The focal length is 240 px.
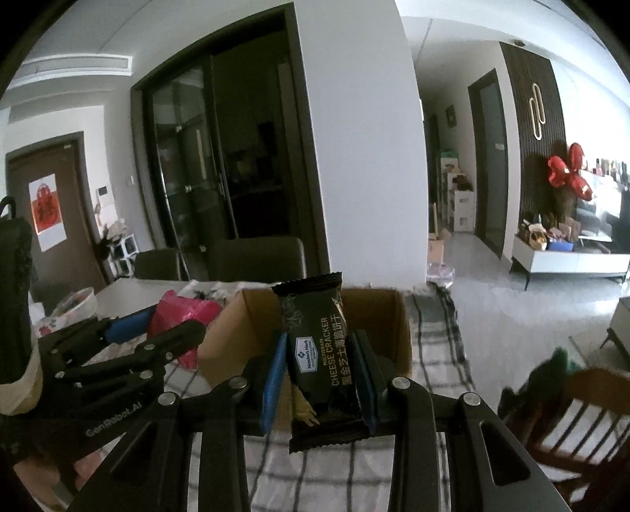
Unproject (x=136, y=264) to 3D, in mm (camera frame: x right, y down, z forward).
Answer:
(-881, -31, 928)

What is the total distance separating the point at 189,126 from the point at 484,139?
3270 millimetres

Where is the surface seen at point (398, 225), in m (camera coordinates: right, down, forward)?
(0.444, -0.253, 1.290)

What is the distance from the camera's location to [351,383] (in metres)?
0.098

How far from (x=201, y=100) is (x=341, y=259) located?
1527mm

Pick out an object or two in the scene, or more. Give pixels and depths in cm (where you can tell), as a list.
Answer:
- red packet (184, 310): 14.7 cm
- black cheese cracker packet (319, 354): 10.8 cm
- wooden chair (582, 416)
- bowl (76, 301)

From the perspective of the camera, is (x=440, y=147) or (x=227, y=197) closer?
(x=227, y=197)

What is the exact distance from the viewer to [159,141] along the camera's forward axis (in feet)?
4.800

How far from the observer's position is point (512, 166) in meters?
1.608

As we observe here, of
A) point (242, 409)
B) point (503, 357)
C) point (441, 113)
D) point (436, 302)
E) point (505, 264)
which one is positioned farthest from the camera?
point (441, 113)

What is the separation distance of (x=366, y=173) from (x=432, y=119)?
340.9 cm

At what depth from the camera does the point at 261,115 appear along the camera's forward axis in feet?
4.395

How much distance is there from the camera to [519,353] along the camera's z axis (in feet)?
3.416

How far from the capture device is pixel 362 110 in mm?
1052

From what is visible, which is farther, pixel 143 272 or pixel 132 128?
pixel 132 128

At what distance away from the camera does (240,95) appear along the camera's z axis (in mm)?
1268

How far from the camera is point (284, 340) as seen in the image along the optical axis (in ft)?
0.354

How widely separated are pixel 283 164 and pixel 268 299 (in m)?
1.360
